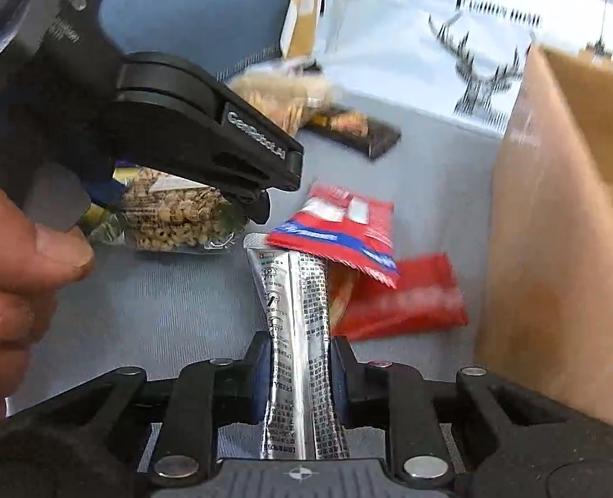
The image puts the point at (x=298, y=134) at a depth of 40 cm.
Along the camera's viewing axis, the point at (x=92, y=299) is 23 cm out.
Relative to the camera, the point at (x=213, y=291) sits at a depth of 24 cm.
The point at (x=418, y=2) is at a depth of 51 cm.
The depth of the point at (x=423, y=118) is 44 cm.
